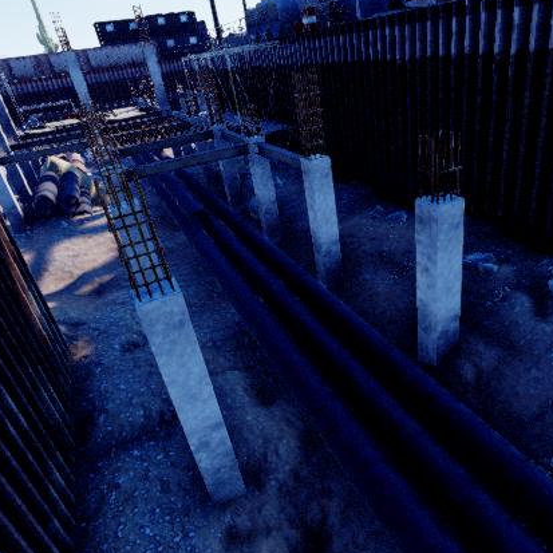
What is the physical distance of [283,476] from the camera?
339 inches

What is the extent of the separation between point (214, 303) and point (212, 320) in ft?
5.04

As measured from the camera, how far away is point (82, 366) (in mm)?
11801

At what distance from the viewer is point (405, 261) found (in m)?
12.2

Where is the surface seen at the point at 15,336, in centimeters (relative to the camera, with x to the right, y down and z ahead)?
(-495, 116, 880)

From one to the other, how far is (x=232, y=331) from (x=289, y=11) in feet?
55.6

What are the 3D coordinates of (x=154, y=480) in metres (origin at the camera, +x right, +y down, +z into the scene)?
(-2.30, 3.92, 8.52)

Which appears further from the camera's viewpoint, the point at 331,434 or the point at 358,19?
the point at 358,19

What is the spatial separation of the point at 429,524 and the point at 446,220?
4.73 m

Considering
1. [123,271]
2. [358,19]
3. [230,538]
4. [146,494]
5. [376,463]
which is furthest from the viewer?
[123,271]

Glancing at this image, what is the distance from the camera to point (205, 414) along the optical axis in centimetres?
689

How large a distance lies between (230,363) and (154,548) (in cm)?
518

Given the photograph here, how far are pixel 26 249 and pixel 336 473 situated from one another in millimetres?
18539

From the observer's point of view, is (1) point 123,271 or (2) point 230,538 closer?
(2) point 230,538

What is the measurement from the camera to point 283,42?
20.5 m

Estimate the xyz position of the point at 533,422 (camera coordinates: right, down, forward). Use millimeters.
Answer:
(4651, 2643, 7269)

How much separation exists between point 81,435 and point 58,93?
51645mm

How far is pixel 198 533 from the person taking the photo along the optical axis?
289 inches

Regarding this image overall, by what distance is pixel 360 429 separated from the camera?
6861 millimetres

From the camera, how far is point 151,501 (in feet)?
26.6

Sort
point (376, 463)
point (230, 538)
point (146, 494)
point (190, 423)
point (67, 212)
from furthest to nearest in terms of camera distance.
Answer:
point (67, 212) > point (146, 494) > point (230, 538) > point (190, 423) > point (376, 463)

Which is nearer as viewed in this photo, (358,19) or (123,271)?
(358,19)

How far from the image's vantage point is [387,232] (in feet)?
45.6
